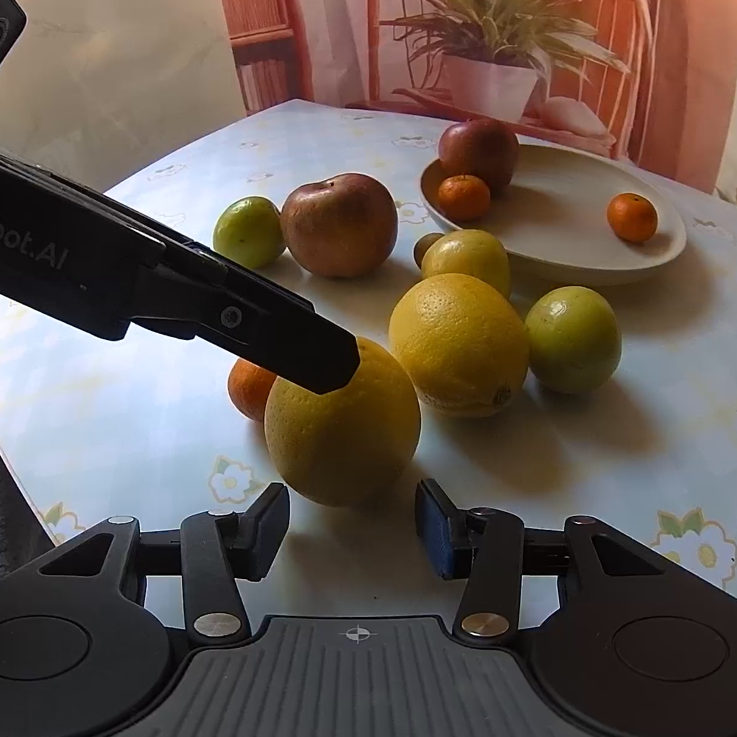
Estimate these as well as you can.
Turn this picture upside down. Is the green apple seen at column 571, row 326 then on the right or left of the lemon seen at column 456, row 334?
left
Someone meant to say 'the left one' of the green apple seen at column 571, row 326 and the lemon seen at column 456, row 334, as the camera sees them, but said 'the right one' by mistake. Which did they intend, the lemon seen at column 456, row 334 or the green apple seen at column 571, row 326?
the lemon
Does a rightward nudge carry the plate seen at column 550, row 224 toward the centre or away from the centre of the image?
away from the centre
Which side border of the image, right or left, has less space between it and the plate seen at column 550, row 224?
right
